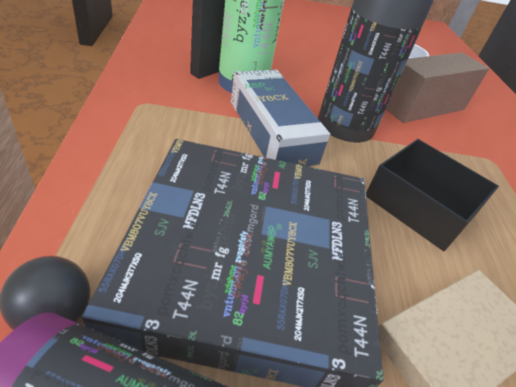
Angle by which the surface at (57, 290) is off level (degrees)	37°
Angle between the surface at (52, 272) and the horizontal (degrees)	20°
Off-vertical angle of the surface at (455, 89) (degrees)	0°
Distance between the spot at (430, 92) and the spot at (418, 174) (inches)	4.6 inches
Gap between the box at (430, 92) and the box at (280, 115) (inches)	5.3 inches
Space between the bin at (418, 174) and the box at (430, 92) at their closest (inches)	3.4 inches
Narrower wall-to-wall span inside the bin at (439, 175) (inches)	2.6 inches
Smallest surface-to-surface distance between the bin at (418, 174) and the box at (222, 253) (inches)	0.7 inches
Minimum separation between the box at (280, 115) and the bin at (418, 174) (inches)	2.0 inches
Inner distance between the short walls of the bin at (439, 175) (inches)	2.9 inches
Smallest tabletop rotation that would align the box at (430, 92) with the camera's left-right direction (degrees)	28°
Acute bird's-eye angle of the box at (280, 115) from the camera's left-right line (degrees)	68°
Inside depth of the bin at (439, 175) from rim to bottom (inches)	1.3 inches
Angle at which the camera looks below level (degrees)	43°
